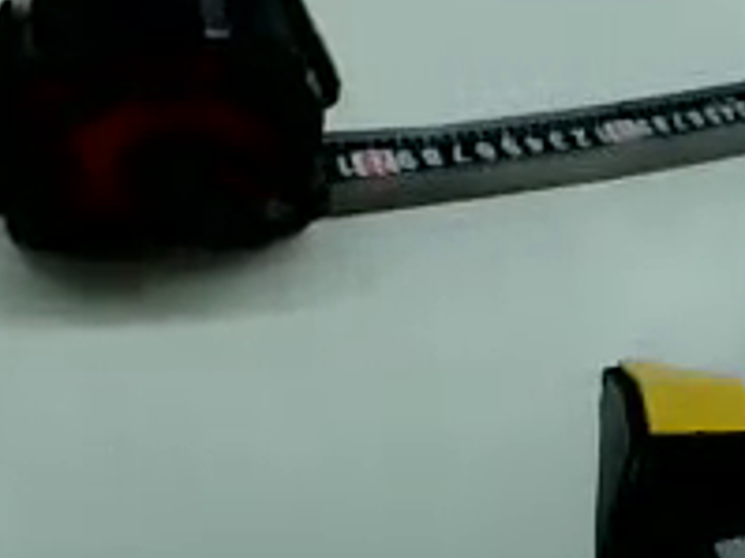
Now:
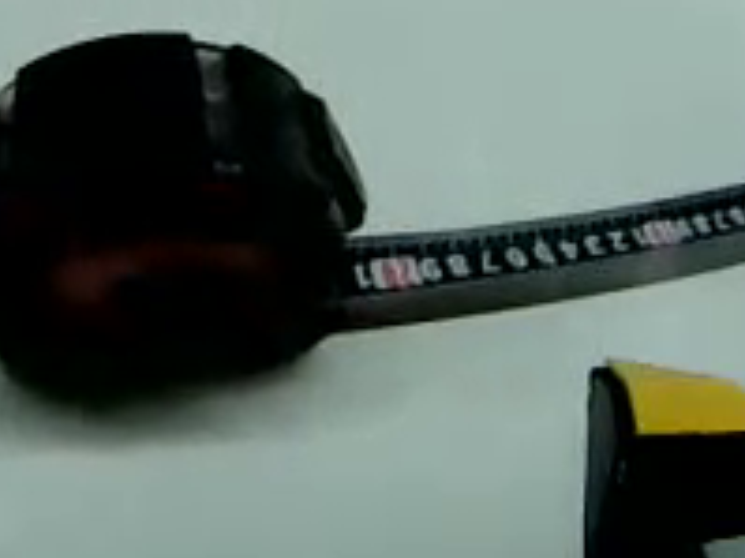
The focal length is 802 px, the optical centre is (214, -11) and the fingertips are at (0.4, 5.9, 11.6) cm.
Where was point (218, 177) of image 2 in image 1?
[209, 44]
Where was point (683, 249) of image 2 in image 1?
[643, 146]
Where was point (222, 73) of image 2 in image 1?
out of view
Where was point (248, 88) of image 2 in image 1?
out of view
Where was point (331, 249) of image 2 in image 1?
[311, 121]
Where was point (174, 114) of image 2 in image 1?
out of view
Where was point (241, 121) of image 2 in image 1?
[228, 4]
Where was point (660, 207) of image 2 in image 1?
[620, 108]
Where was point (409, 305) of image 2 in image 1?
[388, 192]
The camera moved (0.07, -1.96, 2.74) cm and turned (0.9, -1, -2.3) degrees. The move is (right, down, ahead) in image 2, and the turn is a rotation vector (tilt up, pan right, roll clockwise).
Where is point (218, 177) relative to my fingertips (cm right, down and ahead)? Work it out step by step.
In image 1: (209, 44)
Lens distortion: small
Corrected for the turn = (209, 44) rotated by (-0.9, 1, 2.3) degrees = (221, 57)
Shift in y = 57 − 177 = -120 px
Pixels from centre = 57 − (-11) = 68 px
Depth = (focal length × move down − pixels from centre × move ahead) / shift = (802 × (-1.96) − 68 × 2.74) / (-120) = (-1571.92 − 186.32) / (-120) = -1758.24 / (-120) = 14.7 cm
Right of the camera = (x − centre x) × depth / focal length = (218 − 214) × 14.7 / 802 = 0.1 cm
Down from the camera = (y − centre y) × depth / focal length = (177 − (-11)) × 14.7 / 802 = 3.4 cm
From the fingertips = (right, down, depth) − fingertips = (0.1, 3.4, 14.7) − (0.4, 5.9, 11.6) = (-0.3, -2.5, 3.1) cm
Would closing now pinch that exact spot? no
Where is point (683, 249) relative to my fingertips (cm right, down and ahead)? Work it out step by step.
In image 1: (643, 146)
Lens distortion: too large to triangulate
Depth by eye ≈ 22.0 cm
Right of the camera ≈ 15.4 cm
Down from the camera ≈ 8.5 cm
From the fingertips = (right, down, depth) − fingertips = (15.4, 8.5, 22.0) − (0.4, 5.9, 11.6) = (15.0, 2.6, 10.4) cm
Would closing now pinch that exact spot? no
